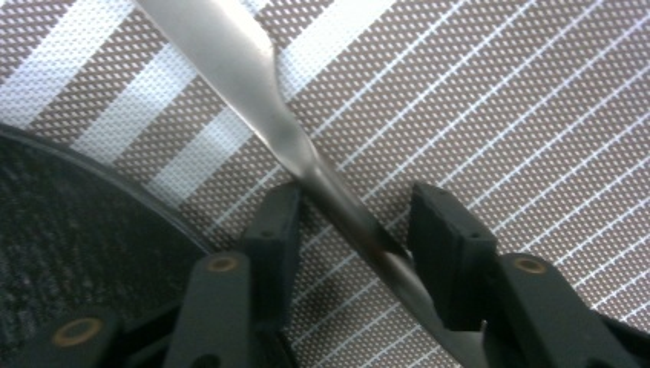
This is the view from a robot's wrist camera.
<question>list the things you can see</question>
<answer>metal utensil, black gripper fingers, striped woven mat, dark rounded object</answer>
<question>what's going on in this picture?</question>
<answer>a black robot gripper is positioned around a shiny metal utensil over a striped woven surface, with a dark rounded object at the lower left.</answer>
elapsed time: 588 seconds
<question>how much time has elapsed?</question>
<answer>588 seconds have elapsed.</answer>
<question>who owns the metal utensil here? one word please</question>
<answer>unknown</answer>
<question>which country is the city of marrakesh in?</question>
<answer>marrakesh is in morocco.</answer>
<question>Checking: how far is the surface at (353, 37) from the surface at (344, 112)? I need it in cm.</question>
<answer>2.1</answer>
